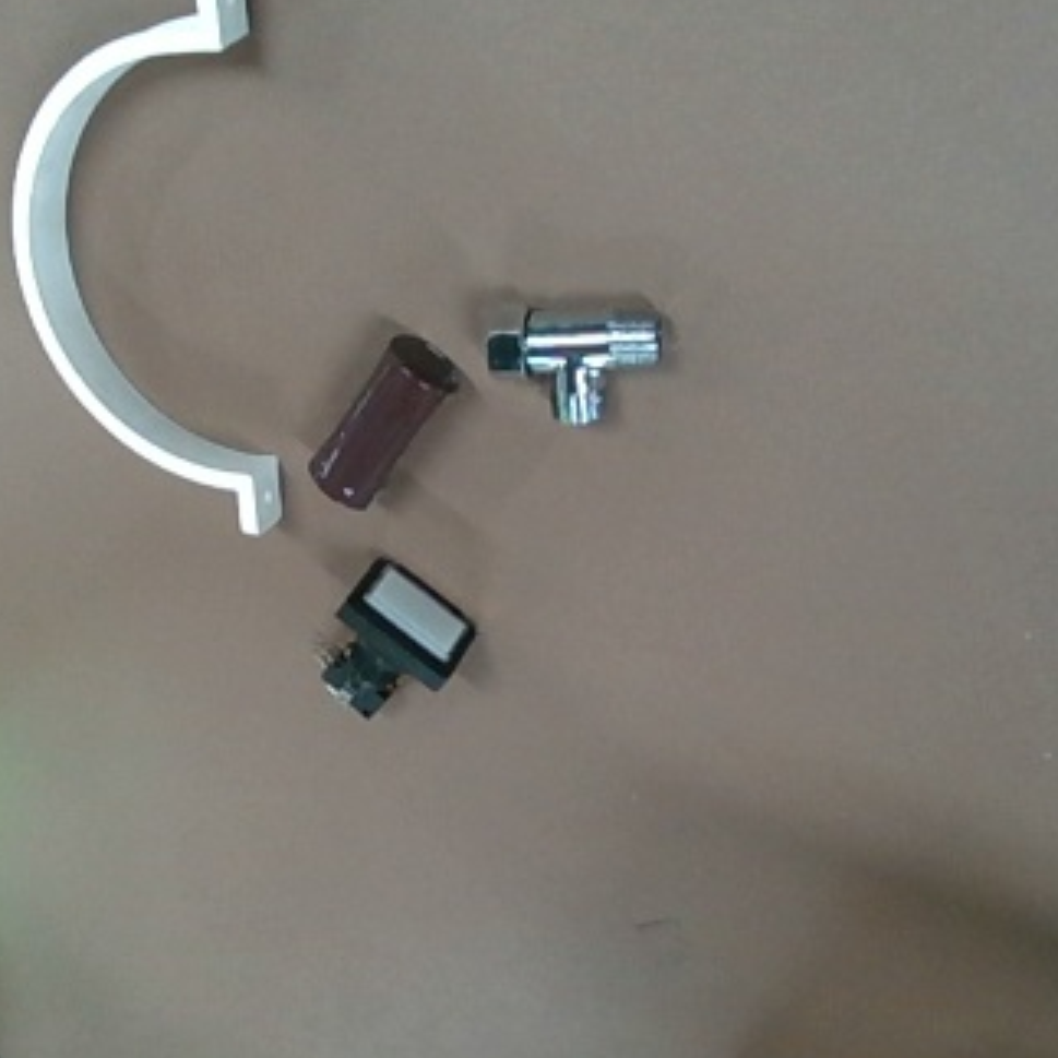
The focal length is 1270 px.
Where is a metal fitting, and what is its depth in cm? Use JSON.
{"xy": [568, 348], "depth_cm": 42.7}
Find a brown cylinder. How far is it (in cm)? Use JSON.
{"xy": [407, 381], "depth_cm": 44.3}
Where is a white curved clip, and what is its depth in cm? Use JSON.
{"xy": [221, 21], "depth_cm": 40.6}
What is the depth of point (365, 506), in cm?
47.4
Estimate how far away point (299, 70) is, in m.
0.426
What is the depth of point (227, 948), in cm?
64.3
